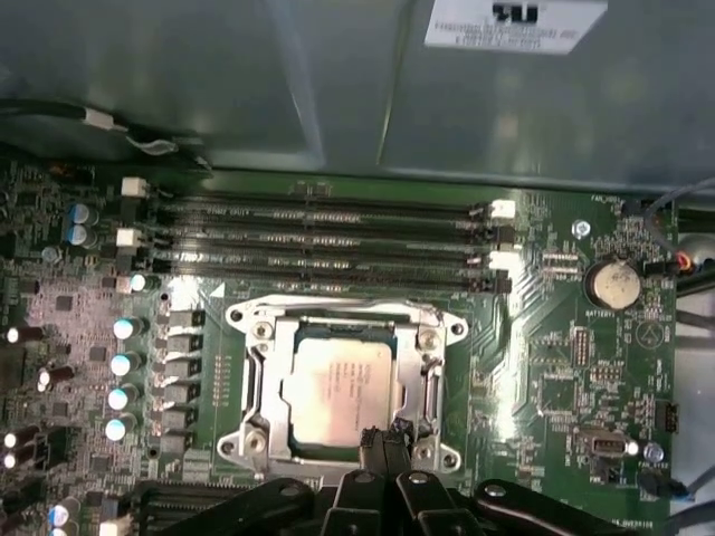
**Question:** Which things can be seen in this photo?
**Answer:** There is a green circuit board with a processor, long dark slots, a round battery, capacitors, some cables, a white label and a black gripper.

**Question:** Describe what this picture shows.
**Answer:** A black gripper reaches over a green computer motherboard with a processor in its socket, mounted inside a grey metal case.

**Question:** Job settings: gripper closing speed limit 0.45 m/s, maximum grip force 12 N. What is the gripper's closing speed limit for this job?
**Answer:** The gripper's closing speed limit is 0.45 m/s.

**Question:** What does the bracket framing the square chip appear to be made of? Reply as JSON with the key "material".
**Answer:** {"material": "metal"}

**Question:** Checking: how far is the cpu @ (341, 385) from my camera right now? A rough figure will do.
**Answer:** 18 cm

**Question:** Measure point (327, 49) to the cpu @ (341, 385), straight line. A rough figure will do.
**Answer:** 13 cm

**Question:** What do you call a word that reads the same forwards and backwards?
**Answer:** A palindrome

